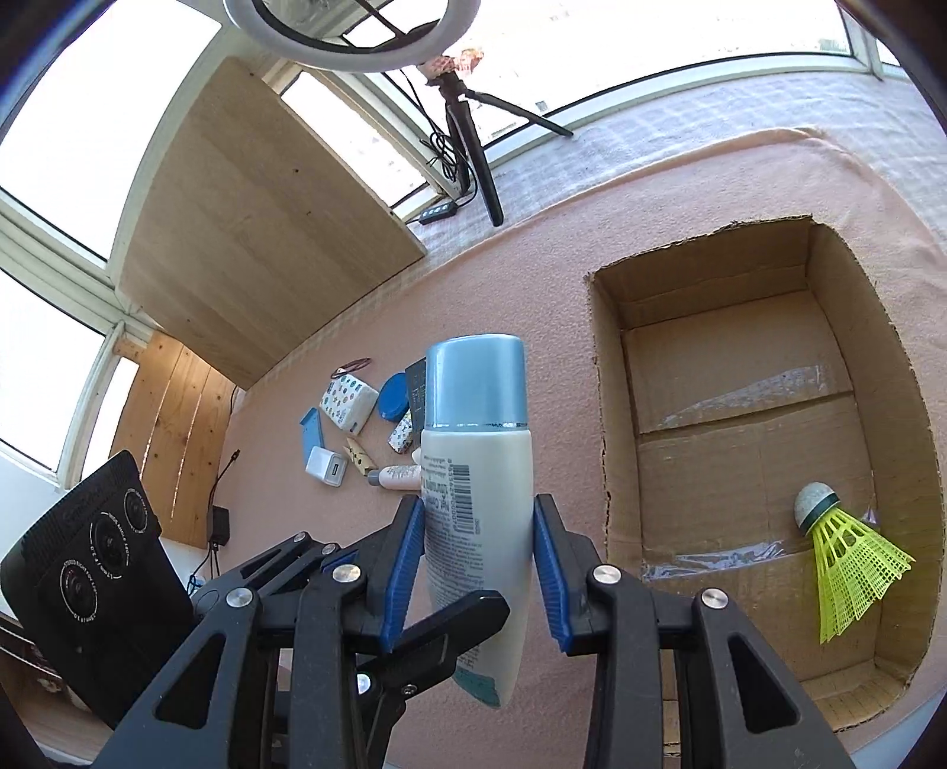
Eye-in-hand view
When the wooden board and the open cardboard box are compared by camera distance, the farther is the wooden board.
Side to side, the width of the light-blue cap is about 0.031 m.
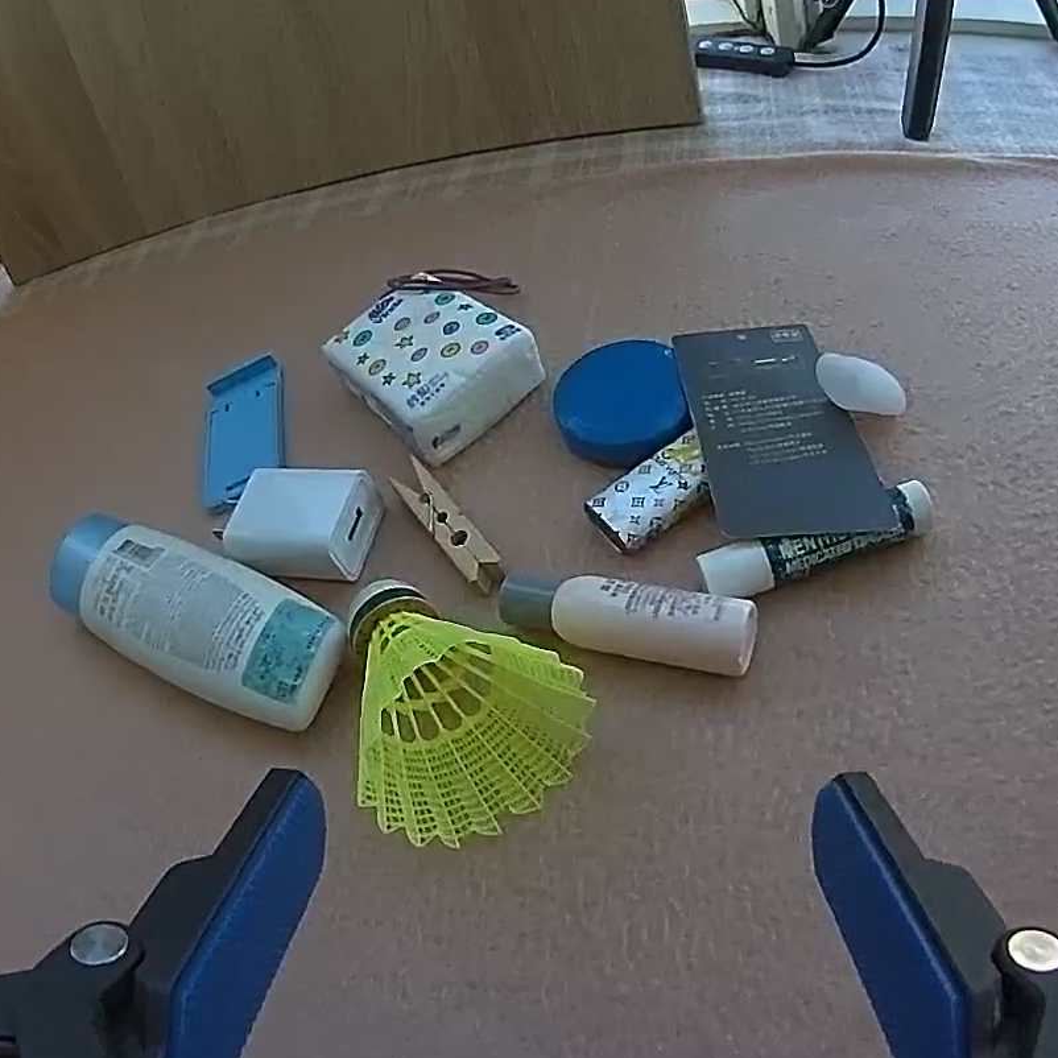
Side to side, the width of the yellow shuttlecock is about 0.060 m.
